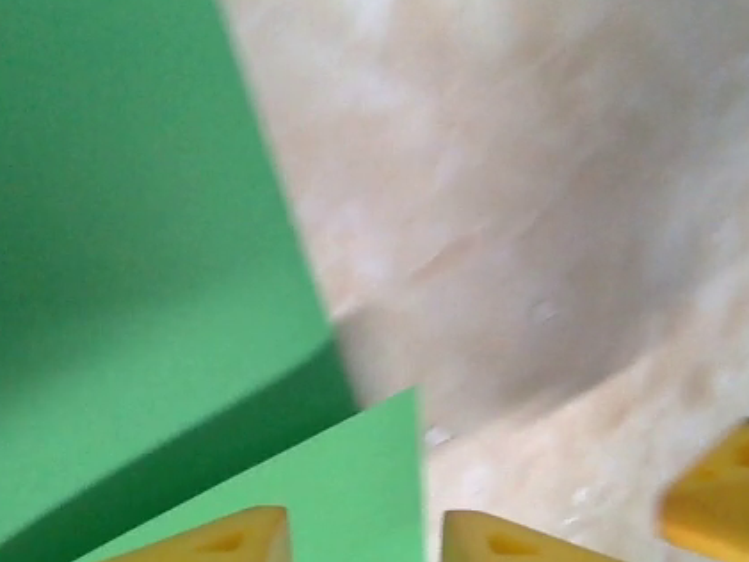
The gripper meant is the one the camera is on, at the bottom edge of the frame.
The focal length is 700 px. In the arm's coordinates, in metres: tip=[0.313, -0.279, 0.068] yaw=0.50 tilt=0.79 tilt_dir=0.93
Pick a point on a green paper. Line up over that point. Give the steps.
Green paper: pixel (64, 326)
Where the gripper would land: (174, 436)
Offset right in the picture ≈ -0.019 m
Offset up in the picture ≈ 0.024 m
Picture right, in the arm's axes = (cos(yaw), sin(yaw)) = (cos(0.50), sin(0.50)) = (0.878, 0.479)
Picture up, in the arm's axes = (-sin(yaw), cos(yaw)) = (-0.479, 0.878)
Move = offset right × picture right + offset up × picture up = -0.019 × (0.878, 0.479) + 0.024 × (-0.479, 0.878) = (-0.028, 0.012) m
Target = tip + move = (0.313, -0.279) + (-0.028, 0.012) = (0.285, -0.267) m
Distance to move = √((-0.028)² + 0.012²) = 0.030 m
Lined up to begin with (within 0.02 m)? 0.030 ≥ 0.02, so no
